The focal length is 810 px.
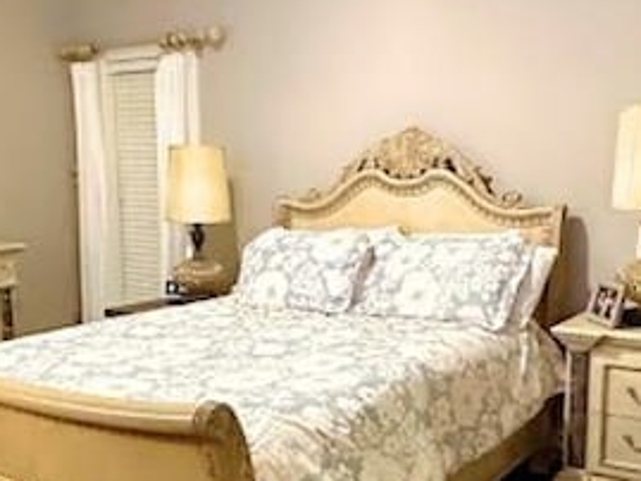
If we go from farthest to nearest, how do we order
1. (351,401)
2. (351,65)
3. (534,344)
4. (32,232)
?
(32,232), (351,65), (534,344), (351,401)

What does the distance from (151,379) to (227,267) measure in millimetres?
2297

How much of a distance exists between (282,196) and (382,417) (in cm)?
237

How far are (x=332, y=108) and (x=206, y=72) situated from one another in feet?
2.88

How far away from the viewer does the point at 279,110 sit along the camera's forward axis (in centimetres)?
451

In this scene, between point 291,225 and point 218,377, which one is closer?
point 218,377

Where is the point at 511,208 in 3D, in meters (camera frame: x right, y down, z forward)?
(0.87, -0.14, 3.69)

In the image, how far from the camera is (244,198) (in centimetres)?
470

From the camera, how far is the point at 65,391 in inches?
79.4

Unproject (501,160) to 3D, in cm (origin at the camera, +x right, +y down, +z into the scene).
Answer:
(85, -37, 382)

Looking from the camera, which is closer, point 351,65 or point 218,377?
point 218,377

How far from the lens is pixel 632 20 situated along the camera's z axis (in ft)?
11.3

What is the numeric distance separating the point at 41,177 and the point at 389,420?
3580mm

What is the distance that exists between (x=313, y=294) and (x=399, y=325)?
0.53 metres

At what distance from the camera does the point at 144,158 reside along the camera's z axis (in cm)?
512

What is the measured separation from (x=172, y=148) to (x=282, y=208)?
0.68 m

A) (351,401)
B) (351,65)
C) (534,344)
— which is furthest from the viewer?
(351,65)

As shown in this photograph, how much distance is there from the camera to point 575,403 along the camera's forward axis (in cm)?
324

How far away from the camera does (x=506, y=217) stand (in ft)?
12.1

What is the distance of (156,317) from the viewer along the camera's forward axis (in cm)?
353

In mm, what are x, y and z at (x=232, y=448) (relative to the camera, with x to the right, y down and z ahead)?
(-194, 461, 1769)

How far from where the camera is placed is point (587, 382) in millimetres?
3194

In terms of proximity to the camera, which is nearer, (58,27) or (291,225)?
(291,225)
